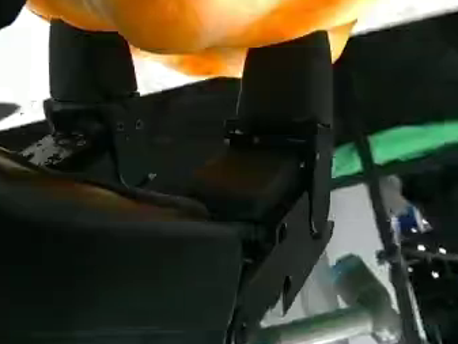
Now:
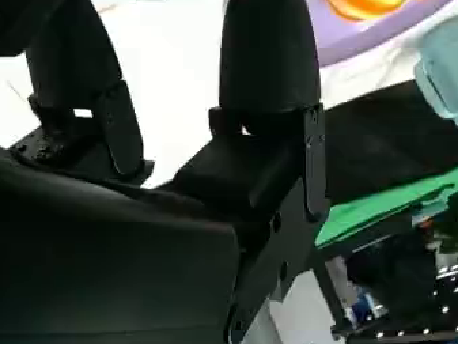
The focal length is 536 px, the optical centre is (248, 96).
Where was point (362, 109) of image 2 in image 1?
[454, 27]
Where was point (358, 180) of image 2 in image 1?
[435, 103]
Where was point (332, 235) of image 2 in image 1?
[393, 156]
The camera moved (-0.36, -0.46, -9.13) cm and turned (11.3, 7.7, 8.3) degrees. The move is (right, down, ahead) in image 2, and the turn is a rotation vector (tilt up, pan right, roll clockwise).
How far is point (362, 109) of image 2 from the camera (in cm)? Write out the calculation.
In image 1: (454, 27)
Lens distortion: small
With the camera's turn undone = (454, 27) rotated by (-11.3, -7.7, -8.3) degrees = (369, 111)
Parallax in x = 369 - 362 = 7 px, too small to triangulate
Estimated depth ≈ 102.4 cm
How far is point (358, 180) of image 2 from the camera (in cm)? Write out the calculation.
In image 1: (435, 103)
Lens distortion: small
With the camera's turn undone = (435, 103) rotated by (-11.3, -7.7, -8.3) degrees = (367, 186)
Parallax in x = 367 - 358 = 9 px, too small to triangulate
Estimated depth ≈ 95.8 cm
